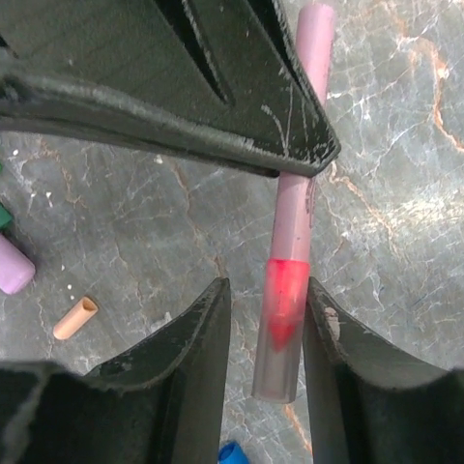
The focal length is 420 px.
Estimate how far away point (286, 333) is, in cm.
11.5
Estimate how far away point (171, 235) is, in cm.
26.0
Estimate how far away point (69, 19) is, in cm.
7.1
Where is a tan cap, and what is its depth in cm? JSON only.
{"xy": [76, 318], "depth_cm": 26.5}
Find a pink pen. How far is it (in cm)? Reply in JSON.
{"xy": [293, 209], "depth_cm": 11.6}
